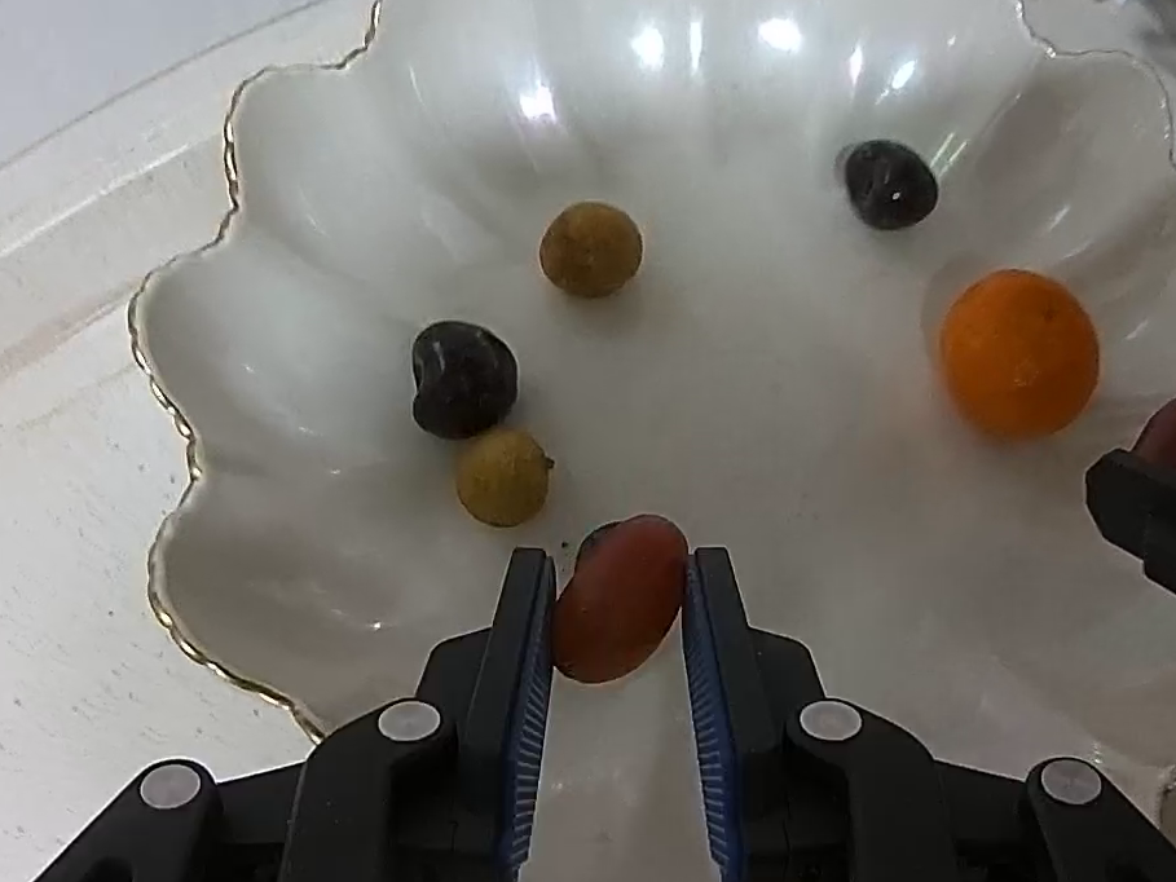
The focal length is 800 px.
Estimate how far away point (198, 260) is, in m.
0.162
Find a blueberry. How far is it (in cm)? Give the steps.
Position in the image: (465, 374)
Endpoints: (464, 322), (464, 437)
Span in pixels = 437 − 322 = 115 px
Actual span ≈ 2.8 cm
Distance = focal length × actual span ÷ span in pixels = 800 × 2.8 ÷ 115 = 19.5 cm
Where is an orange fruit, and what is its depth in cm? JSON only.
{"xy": [1017, 345], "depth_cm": 18.5}
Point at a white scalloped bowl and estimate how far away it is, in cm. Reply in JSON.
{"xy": [752, 392], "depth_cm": 21.5}
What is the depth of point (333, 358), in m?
0.191
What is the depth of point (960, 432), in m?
0.207
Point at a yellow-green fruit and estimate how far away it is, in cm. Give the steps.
Position in the image: (500, 473)
Endpoints: (493, 525), (510, 429)
Span in pixels = √((510 − 493)² + (525 − 429)²) = 97 px
Actual span ≈ 2.3 cm
Distance = focal length × actual span ÷ span in pixels = 800 × 2.3 ÷ 97 = 19.0 cm
